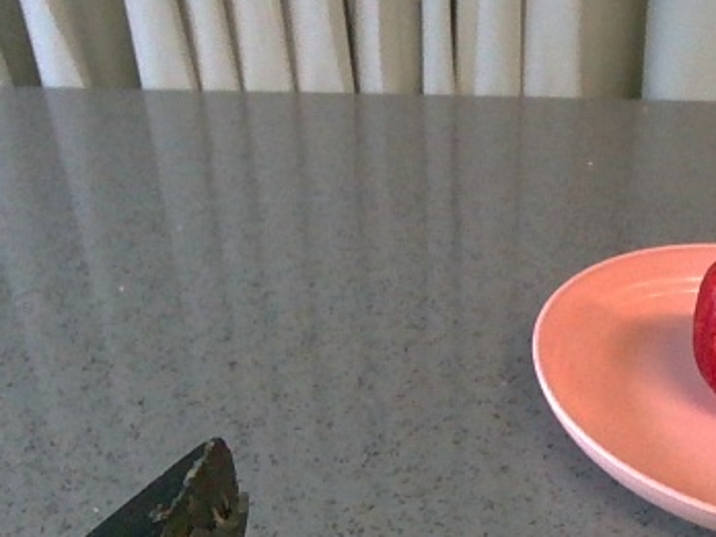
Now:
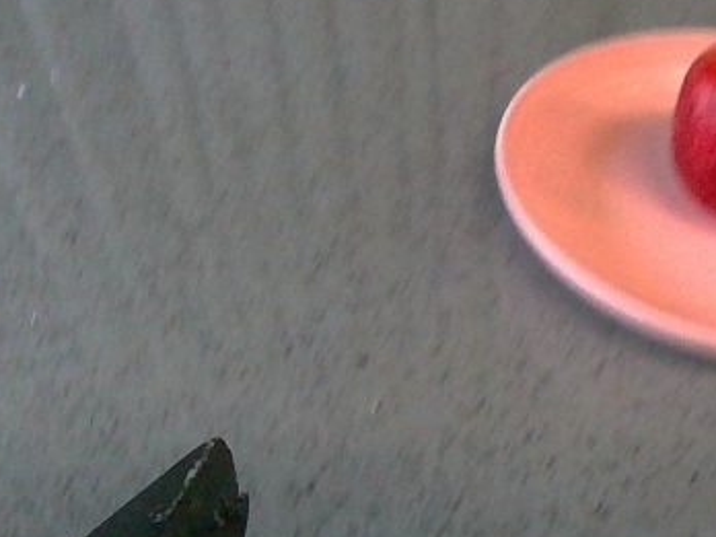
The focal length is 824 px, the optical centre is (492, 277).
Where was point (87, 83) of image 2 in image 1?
[151, 295]
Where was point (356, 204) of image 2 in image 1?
[400, 403]
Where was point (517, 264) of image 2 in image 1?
[554, 457]
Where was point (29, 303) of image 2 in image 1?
[92, 496]
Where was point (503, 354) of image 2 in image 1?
out of view
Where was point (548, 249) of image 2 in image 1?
[585, 440]
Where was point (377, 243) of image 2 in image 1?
[421, 439]
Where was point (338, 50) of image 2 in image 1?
[379, 264]
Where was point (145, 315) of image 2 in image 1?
hidden
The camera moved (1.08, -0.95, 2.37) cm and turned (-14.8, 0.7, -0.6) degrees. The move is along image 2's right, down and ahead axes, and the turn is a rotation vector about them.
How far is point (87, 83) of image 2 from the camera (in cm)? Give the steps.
Same point in image 1: (151, 295)
Lens distortion: small
Without the rotation = (151, 295) rotated by (14.8, -0.7, 0.6) degrees = (130, 74)
Parallax in x = 130 - 87 = 43 px
Pixels from centre = 130 - 492 = -362 px
Depth = (focal length * move right - pixels from centre * move ahead) / parallax = (824 * 1.08 - (-362) * 2.37) / 43 = (889.92 - (-857.94)) / 43 = 1747.86 / 43 = 40.6 cm
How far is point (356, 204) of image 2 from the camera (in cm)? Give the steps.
Same point in image 1: (400, 403)
Lens distortion: small
Without the rotation = (400, 403) rotated by (14.8, -0.7, 0.6) degrees = (390, 188)
Parallax in x = 390 - 356 = 34 px
Pixels from centre = 390 - 492 = -102 px
Depth = (focal length * move right - pixels from centre * move ahead) / parallax = (824 * 1.08 - (-102) * 2.37) / 34 = (889.92 - (-241.74)) / 34 = 1131.66 / 34 = 33.3 cm
